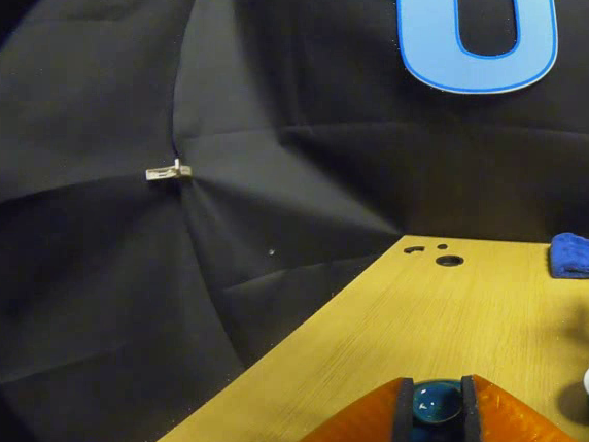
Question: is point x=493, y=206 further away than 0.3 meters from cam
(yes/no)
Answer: yes

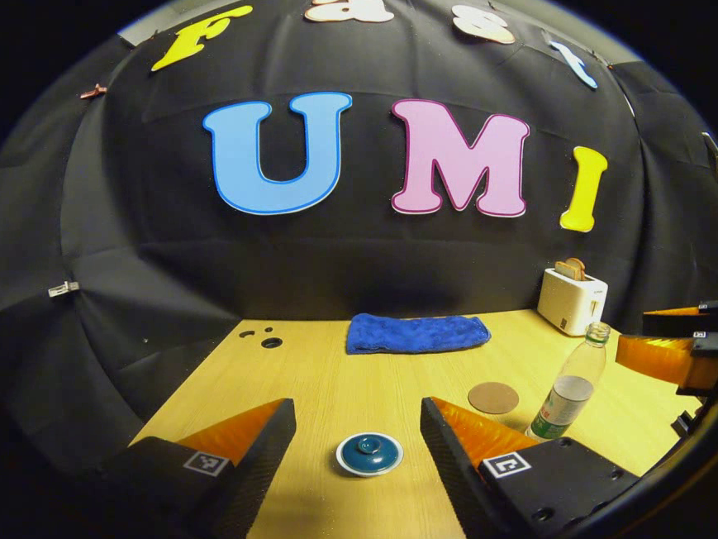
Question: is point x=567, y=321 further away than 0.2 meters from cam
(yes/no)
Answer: yes

